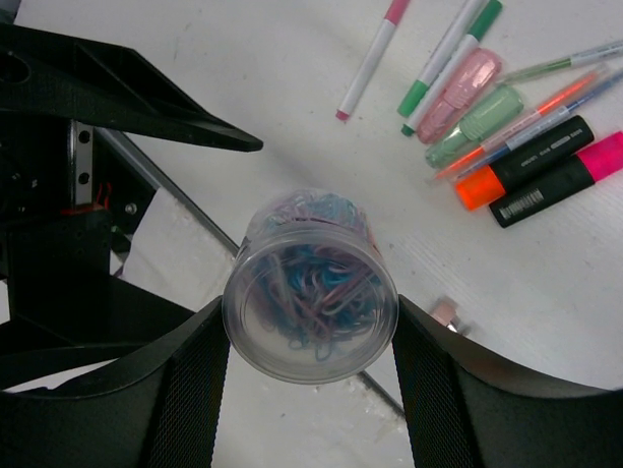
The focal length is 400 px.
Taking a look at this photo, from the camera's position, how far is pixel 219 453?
108 mm

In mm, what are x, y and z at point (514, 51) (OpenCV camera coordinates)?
(164, -147, 320)

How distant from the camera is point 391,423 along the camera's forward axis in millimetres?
389

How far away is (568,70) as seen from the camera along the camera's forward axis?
305 millimetres

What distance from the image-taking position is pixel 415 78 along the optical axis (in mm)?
351

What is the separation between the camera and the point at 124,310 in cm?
19.3

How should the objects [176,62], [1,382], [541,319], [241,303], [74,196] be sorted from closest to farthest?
[241,303]
[1,382]
[74,196]
[541,319]
[176,62]

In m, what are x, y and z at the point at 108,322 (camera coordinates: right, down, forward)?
(-0.094, 0.041, 0.184)

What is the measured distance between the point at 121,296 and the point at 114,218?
327mm

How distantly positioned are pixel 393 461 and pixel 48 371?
1.124 ft

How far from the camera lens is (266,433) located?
0.447 meters

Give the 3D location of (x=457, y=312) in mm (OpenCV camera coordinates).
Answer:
(133, 72, 359)

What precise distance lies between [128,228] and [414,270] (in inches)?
13.53

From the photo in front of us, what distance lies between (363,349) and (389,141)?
26.7cm

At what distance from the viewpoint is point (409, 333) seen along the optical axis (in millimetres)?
106

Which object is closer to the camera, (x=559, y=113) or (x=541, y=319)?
(x=559, y=113)

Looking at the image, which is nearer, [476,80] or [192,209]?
[476,80]

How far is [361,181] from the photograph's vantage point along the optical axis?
1.250 ft

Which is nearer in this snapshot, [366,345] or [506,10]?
[366,345]

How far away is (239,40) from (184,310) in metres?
0.320

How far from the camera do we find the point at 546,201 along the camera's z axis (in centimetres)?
31.1

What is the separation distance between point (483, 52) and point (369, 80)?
3.84 inches

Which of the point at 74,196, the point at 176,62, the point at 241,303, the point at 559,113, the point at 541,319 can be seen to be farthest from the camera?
the point at 176,62
